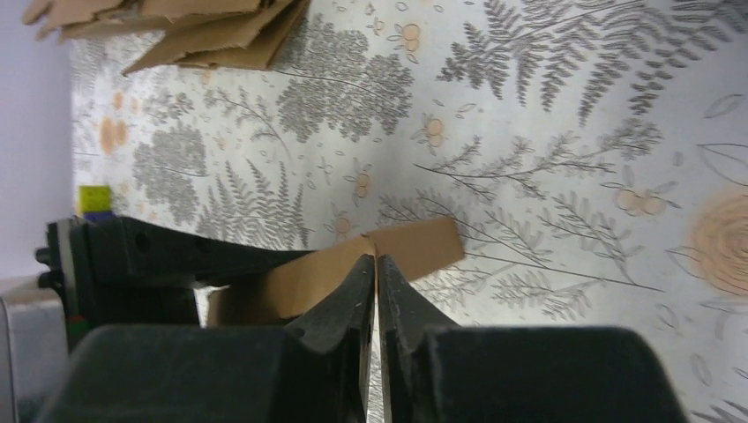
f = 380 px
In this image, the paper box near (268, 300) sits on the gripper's left.
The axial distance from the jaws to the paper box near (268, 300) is 0.8cm.
